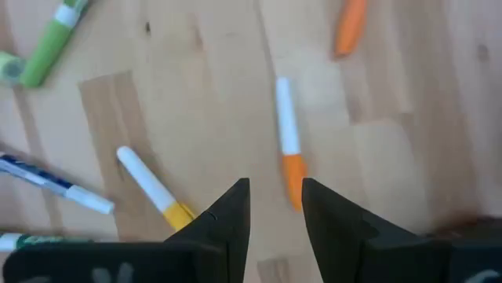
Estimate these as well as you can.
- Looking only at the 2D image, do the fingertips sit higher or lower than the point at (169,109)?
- The fingertips are lower in the 2D image.
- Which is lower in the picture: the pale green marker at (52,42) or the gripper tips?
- The gripper tips are lower in the picture.
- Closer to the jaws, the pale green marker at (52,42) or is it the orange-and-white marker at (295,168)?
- Looks like the orange-and-white marker.
